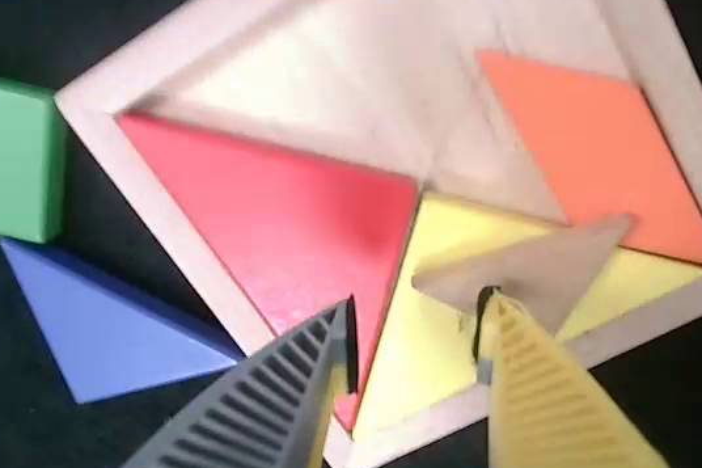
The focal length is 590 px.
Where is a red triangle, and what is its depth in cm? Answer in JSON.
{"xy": [287, 222], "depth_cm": 14.0}
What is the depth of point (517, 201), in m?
0.142
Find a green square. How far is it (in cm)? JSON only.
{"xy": [18, 156], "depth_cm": 13.3}
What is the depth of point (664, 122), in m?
0.133
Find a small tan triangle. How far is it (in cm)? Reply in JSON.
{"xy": [542, 266], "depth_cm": 13.9}
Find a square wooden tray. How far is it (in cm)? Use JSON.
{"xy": [373, 66], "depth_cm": 13.3}
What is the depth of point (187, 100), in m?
0.136
